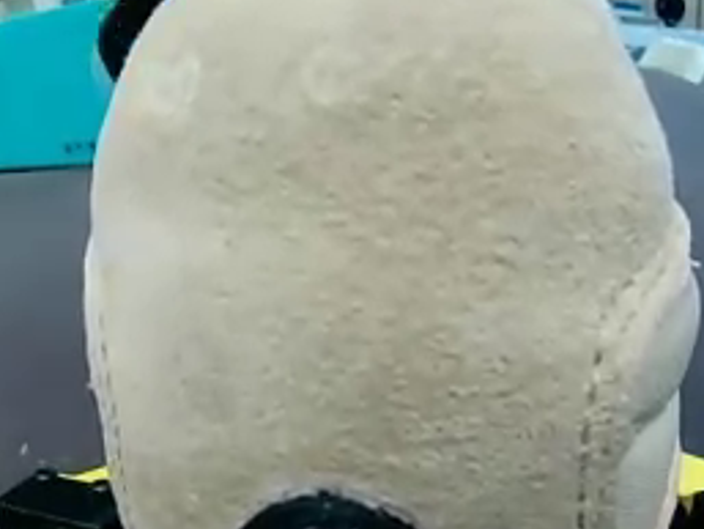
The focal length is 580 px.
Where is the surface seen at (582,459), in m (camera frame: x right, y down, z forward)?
(0.021, 0.019, 0.050)

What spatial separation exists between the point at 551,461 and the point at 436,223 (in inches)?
0.98

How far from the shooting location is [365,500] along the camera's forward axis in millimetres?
51

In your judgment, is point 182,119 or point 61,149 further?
point 61,149

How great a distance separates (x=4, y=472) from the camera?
5.74 inches

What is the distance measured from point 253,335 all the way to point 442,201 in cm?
2.1

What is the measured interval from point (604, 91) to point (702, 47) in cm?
184.3

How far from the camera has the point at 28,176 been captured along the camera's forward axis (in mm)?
454

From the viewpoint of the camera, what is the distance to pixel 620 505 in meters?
0.05

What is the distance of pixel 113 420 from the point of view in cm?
6.1

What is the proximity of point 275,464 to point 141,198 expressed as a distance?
2.9cm

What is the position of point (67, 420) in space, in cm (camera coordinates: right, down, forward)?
(-9.4, 5.2, 17.0)

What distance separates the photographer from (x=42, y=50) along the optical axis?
0.42 m

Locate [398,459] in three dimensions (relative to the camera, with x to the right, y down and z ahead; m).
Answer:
(0.004, 0.018, 0.051)

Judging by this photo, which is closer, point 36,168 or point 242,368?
point 242,368

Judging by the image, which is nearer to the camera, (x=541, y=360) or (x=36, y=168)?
(x=541, y=360)

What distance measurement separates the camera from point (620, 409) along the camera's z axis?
50 mm

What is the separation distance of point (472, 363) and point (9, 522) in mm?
75

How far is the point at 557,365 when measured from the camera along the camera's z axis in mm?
50

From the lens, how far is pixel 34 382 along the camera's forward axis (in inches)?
7.43
